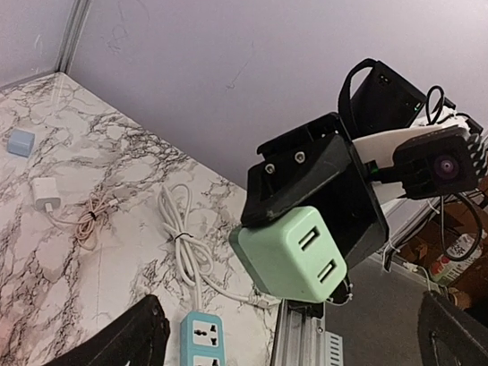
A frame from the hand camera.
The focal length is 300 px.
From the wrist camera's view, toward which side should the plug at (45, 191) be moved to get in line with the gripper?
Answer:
right
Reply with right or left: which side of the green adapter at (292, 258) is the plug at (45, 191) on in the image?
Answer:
left
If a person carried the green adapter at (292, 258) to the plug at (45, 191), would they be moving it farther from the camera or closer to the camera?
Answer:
farther
